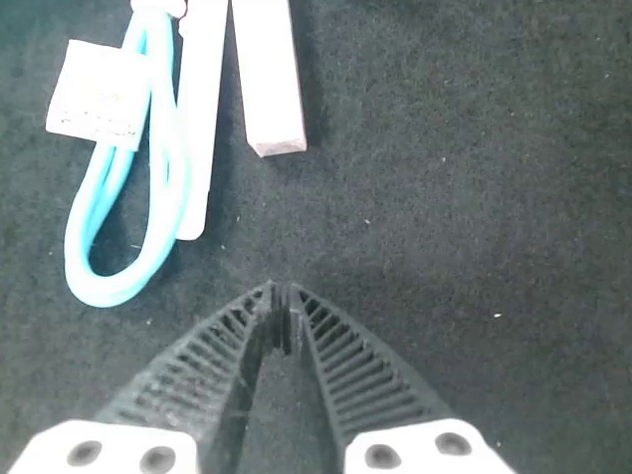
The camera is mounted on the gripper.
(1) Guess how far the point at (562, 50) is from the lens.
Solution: Roughly 145mm from the viewpoint.
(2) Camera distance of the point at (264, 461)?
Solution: It's 145mm away.
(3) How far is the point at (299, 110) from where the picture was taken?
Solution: Roughly 138mm from the viewpoint.
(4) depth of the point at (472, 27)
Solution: Close to 145mm.
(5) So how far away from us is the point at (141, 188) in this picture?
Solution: Its depth is about 151mm.
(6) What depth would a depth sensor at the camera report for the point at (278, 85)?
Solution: About 139mm.
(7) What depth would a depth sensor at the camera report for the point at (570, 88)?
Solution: About 144mm from the camera.
